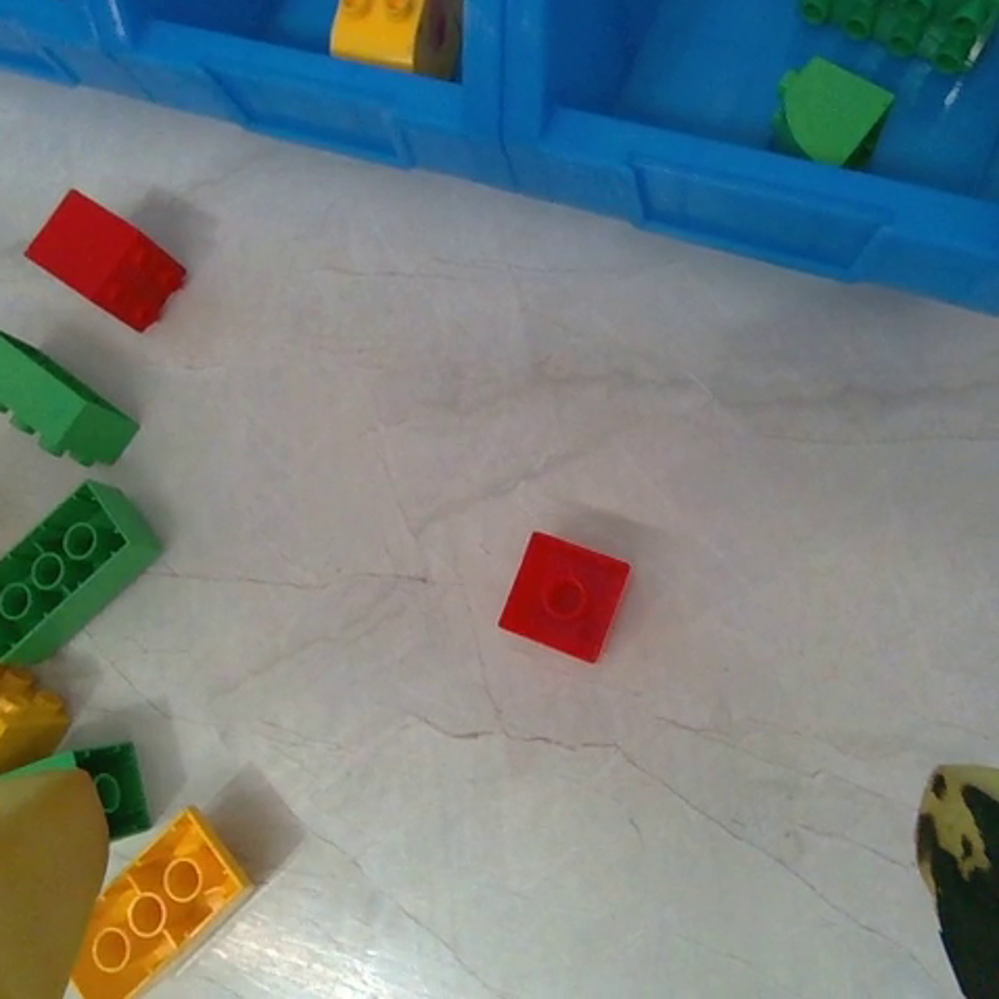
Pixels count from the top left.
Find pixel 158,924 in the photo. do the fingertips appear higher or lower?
The fingertips are higher in the photo.
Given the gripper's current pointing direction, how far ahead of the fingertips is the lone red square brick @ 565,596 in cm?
14.3 centimeters forward.
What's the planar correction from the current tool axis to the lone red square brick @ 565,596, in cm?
Shift 1.9 centimeters right and 6.3 centimeters down.
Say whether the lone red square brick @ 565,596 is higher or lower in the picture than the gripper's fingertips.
The lone red square brick @ 565,596 is higher in the picture.
